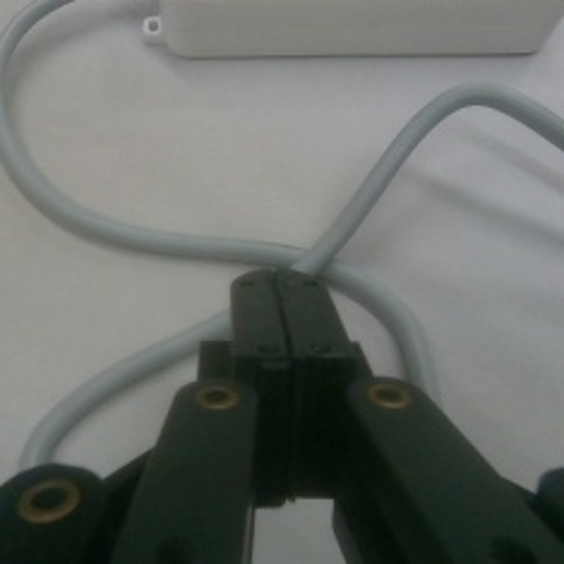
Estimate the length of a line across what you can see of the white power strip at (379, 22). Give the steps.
True size ≈ 17.0 cm
Endpoints: (145, 22), (555, 22)
Apparent size = 555 - 145 = 410 px
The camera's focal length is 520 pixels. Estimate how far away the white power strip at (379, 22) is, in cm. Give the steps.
Depth = focal length × true size / apparent size = 520 × 17.0 / 410 = 21.6 cm
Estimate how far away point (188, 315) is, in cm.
16.6
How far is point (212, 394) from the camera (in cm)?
7.4
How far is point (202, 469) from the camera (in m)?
0.059
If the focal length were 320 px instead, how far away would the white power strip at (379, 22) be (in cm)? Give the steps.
Depth = focal length × true size / apparent size = 320 × 17.0 / 410 = 13.3 cm
